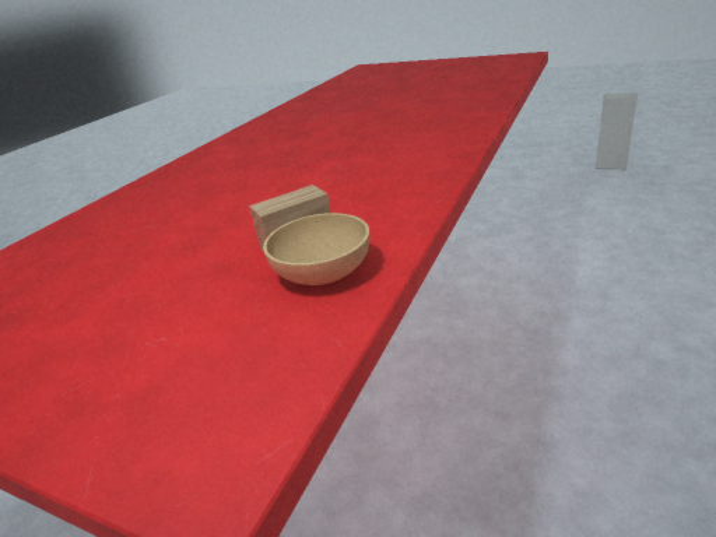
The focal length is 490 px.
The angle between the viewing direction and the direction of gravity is 59 deg.
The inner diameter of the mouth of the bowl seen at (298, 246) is 99 millimeters.
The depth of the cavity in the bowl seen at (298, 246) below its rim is 38 millimeters.
